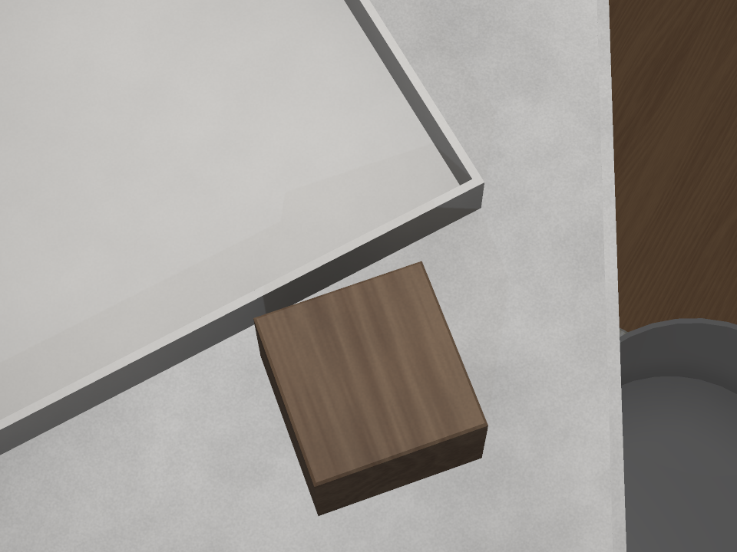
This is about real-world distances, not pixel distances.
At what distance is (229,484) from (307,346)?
0.054 m

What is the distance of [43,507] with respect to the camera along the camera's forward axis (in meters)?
0.537

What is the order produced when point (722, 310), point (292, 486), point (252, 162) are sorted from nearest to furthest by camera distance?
1. point (292, 486)
2. point (252, 162)
3. point (722, 310)

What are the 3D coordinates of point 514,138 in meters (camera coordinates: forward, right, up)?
(0.580, 0.047, 0.045)

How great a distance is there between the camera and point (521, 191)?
0.573 metres

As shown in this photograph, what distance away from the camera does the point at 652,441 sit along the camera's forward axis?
110.4 centimetres

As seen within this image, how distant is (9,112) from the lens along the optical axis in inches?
22.88

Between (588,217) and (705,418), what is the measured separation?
1.860 ft

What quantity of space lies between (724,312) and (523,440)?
128.2cm

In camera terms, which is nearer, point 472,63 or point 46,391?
point 46,391

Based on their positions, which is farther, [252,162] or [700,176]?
[700,176]

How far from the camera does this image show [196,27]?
0.592 m

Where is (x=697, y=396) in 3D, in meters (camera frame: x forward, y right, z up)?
(1.114, 0.204, -0.075)

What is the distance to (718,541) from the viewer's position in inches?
42.56

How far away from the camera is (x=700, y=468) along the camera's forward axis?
109.8 centimetres

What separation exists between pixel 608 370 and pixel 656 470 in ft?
1.847

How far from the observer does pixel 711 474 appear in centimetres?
109.6
